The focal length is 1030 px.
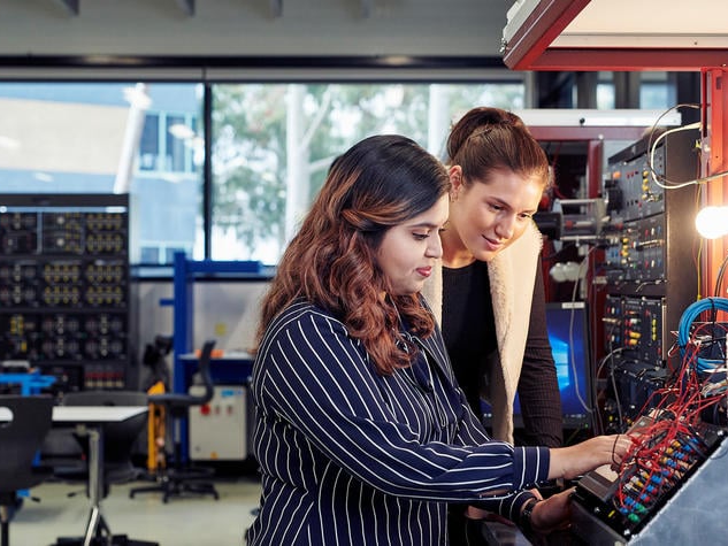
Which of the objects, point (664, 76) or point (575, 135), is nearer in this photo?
point (575, 135)

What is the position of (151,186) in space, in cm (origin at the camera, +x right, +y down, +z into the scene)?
(-185, -75, 903)

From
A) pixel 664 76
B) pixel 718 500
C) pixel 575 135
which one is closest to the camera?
pixel 718 500

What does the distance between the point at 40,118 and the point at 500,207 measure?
781 centimetres

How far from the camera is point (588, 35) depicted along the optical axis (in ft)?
7.26

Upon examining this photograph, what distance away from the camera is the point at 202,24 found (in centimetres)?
879

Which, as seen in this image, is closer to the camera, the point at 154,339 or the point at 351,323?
the point at 351,323

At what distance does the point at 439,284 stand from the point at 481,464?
757 mm

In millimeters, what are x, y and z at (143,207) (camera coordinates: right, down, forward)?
(-1914, -569, 8986)

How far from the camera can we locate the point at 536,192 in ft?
6.79

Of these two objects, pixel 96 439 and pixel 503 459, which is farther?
pixel 96 439

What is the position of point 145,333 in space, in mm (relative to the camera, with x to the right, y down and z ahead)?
(-1858, 519, 8813)

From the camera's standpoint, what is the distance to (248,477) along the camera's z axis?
8.06m

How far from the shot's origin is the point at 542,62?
2307mm

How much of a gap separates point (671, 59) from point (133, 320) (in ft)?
22.3

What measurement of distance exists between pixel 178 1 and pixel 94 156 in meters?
1.61

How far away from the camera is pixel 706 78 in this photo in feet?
7.81

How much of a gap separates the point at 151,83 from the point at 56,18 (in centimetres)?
94

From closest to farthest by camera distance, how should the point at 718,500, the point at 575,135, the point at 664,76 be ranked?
the point at 718,500
the point at 575,135
the point at 664,76

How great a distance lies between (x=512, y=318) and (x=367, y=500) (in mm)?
798

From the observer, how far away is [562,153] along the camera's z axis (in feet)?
13.3

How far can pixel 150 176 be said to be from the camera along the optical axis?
906 centimetres

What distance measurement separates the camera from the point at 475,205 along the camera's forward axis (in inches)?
81.2
